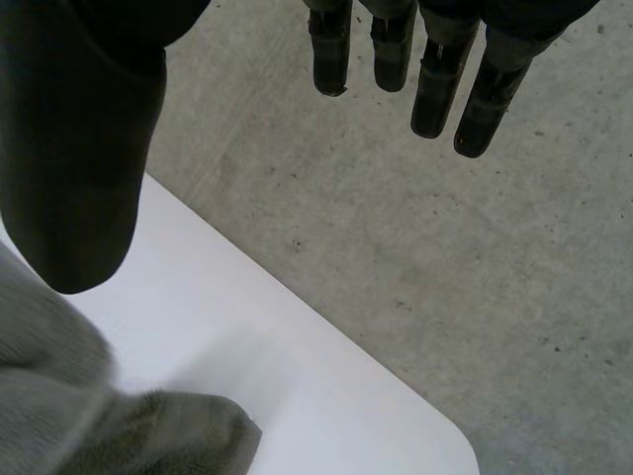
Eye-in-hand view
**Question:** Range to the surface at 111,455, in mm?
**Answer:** 277 mm or so.

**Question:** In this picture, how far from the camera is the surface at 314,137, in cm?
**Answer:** 64.9 cm from the camera.

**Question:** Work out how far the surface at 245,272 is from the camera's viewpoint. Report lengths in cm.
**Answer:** Roughly 64.5 cm from the viewpoint.

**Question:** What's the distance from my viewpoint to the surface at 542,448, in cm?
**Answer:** 64.2 cm from the camera.

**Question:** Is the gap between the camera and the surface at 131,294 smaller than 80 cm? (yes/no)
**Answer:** Yes

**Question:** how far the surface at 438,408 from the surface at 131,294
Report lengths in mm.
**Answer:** Around 540 mm, point to point.

